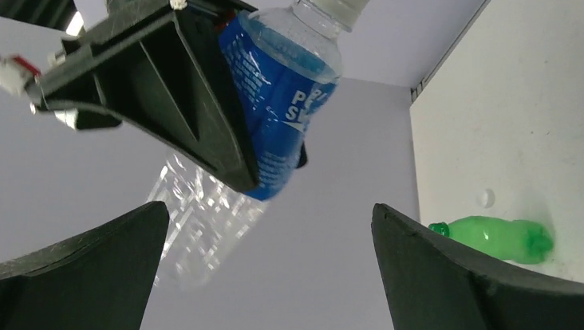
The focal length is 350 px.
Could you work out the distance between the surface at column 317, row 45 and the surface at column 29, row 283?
13.5 centimeters
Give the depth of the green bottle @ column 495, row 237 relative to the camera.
46.3 centimeters
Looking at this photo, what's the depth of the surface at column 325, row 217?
81.3 centimeters
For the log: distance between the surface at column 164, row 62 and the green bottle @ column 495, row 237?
47.3 centimeters
